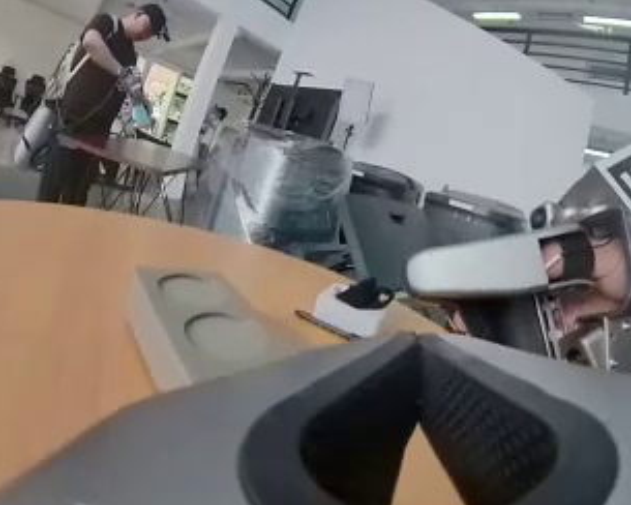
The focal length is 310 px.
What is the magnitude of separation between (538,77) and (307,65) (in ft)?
10.24

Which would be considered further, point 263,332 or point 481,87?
point 481,87

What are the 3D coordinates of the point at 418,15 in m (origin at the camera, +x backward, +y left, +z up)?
(-2.681, -1.021, 2.630)

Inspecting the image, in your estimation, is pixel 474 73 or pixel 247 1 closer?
pixel 474 73

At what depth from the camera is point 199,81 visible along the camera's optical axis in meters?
4.00

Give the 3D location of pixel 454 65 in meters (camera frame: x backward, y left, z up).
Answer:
(-2.447, -1.286, 1.816)

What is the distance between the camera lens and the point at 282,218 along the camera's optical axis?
148.0 cm

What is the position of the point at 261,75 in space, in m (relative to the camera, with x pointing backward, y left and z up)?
(-7.170, 1.557, 4.275)

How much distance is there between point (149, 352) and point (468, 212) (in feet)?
5.21

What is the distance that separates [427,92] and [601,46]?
3120 millimetres

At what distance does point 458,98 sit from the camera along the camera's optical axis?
2.45 m

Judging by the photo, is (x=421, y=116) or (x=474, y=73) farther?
(x=421, y=116)

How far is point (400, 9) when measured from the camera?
2852 millimetres

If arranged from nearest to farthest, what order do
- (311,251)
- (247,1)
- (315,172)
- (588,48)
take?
(311,251), (315,172), (588,48), (247,1)

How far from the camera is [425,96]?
2694 mm

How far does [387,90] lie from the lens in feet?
9.88

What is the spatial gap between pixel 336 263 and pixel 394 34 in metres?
3.17

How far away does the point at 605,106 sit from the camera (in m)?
2.43

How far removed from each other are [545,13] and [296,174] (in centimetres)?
754.5

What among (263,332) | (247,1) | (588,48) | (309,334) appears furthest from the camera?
(247,1)

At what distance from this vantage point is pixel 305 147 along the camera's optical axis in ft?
4.72

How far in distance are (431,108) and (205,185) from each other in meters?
2.20

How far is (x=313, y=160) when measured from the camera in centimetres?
147.3
